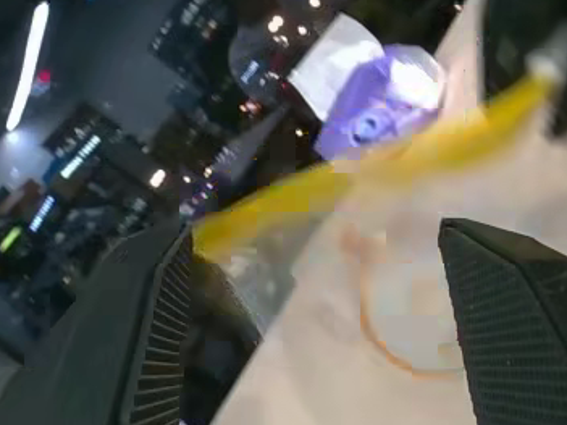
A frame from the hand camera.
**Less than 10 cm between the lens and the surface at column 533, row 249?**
yep

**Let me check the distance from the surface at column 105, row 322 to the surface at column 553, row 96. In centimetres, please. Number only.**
8.2

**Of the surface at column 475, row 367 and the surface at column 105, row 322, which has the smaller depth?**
surface at column 105, row 322

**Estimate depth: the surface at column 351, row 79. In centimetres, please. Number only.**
51.3

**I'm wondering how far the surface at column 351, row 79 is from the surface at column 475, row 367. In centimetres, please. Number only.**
43.8

